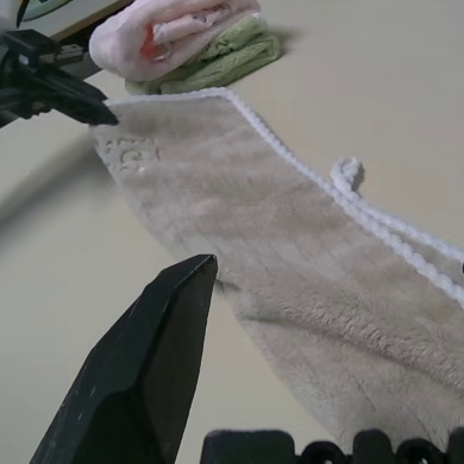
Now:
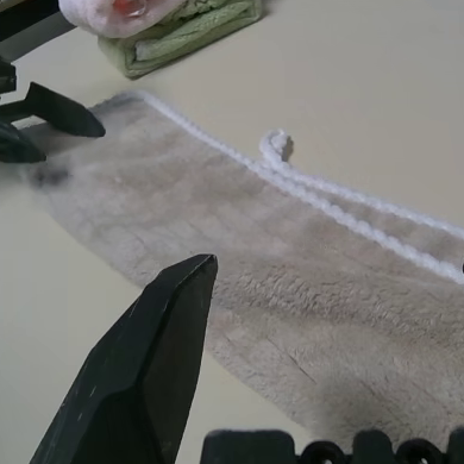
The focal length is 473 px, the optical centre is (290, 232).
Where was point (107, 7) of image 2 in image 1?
[135, 53]
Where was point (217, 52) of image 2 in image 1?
[238, 91]
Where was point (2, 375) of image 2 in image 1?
[43, 405]
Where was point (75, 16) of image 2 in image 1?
[104, 61]
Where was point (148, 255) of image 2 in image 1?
hidden
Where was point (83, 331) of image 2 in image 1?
hidden
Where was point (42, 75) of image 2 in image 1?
hidden
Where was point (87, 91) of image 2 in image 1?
hidden
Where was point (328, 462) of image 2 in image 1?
on the gripper
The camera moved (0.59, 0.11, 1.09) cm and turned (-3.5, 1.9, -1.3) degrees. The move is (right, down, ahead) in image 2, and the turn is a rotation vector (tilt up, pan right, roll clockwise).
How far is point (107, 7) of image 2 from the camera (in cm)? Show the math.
In image 1: (135, 53)
Lens distortion: small
Without the rotation = (135, 53) rotated by (3.5, -1.9, 1.3) degrees = (118, 13)
Shift in x = 118 - 107 = 11 px
Pixels from centre = 118 - 290 = -172 px
Depth = (focal length * move right - pixels from centre * move ahead) / shift = (473 * 0.59 - (-172) * 1.09) / 11 = (279.07 - (-187.48)) / 11 = 466.55 / 11 = 42.4 cm
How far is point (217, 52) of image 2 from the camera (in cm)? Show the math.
In image 1: (238, 91)
Lens distortion: small
Without the rotation = (238, 91) rotated by (3.5, -1.9, 1.3) degrees = (224, 57)
Shift in x = 224 - 217 = 7 px, too small to triangulate
Estimated depth ~ 47.1 cm
